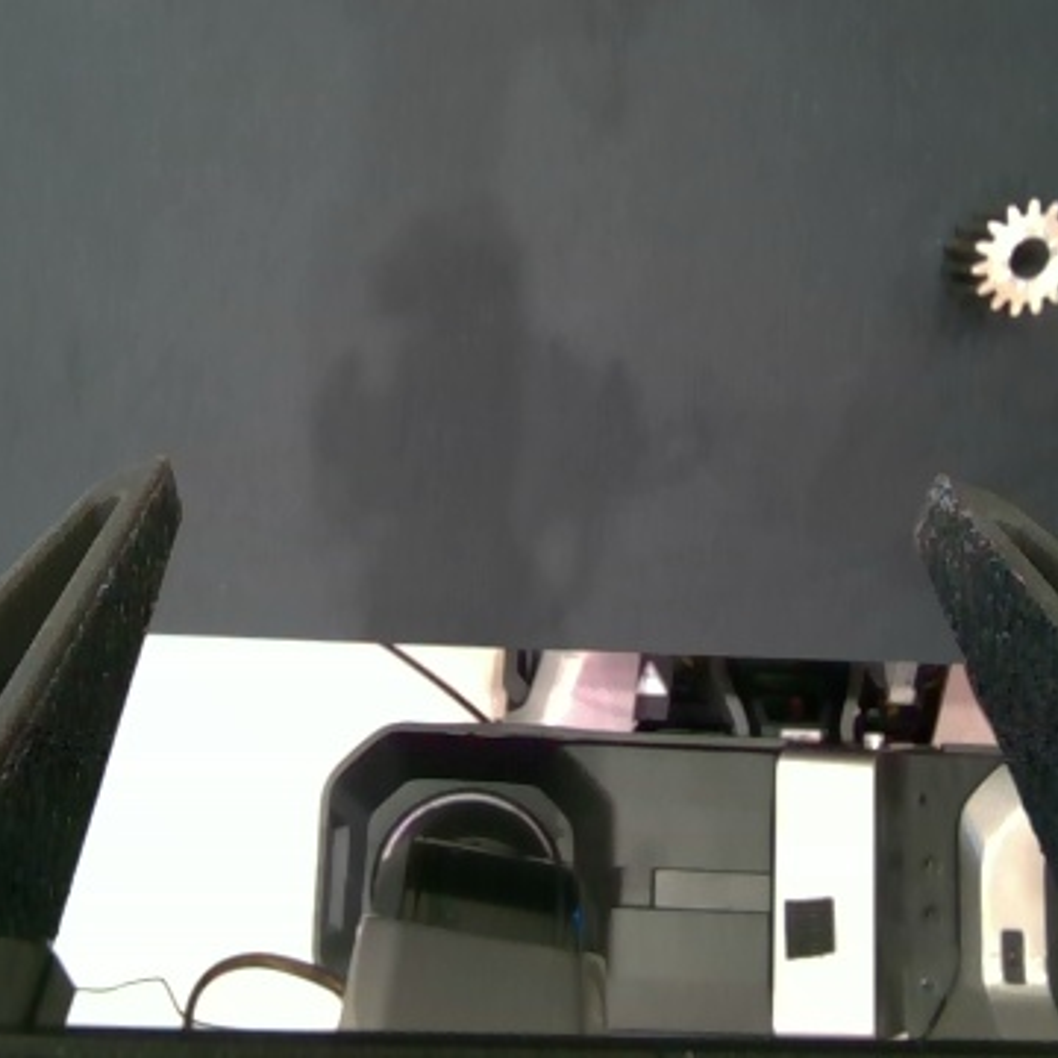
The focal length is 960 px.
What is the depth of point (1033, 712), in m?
0.100
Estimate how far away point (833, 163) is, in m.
0.368
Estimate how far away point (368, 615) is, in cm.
43.0
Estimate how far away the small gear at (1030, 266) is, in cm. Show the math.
Real size ≈ 3.8 cm
Endpoints: (1003, 221), (1053, 304)
Size in pixels = √((1053 − 1003)² + (304 − 221)²) = 97 px
Depth = focal length × real size / size in pixels = 960 × 3.8 / 97 = 37.6 cm
